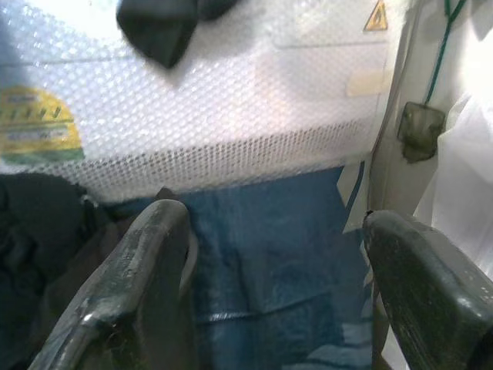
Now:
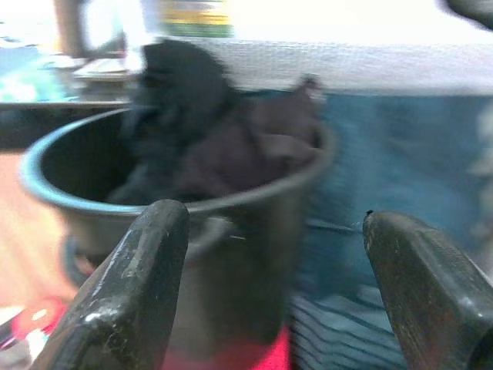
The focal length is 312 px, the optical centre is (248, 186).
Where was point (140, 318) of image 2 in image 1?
on the gripper
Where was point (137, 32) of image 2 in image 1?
out of view
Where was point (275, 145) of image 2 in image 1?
hidden
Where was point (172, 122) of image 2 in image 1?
[22, 261]
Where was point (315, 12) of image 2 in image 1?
[164, 126]
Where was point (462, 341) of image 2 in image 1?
on the gripper
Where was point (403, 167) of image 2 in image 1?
[285, 241]
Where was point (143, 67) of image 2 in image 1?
out of view
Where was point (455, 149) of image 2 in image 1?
[324, 214]
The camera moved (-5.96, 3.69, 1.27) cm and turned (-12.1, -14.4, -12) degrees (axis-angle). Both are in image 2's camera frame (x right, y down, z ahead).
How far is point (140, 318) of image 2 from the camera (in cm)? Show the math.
In image 1: it moves with the camera, so can't triangulate
Depth by eye: about 5.9 cm
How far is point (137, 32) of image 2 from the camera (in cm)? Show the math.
In image 1: out of view, so can't triangulate
Depth by eye: about 38.4 cm
